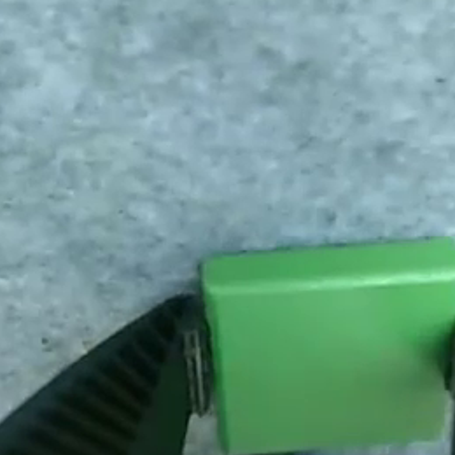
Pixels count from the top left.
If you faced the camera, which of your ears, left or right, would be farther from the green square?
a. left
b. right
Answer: b
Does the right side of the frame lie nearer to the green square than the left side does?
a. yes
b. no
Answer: a
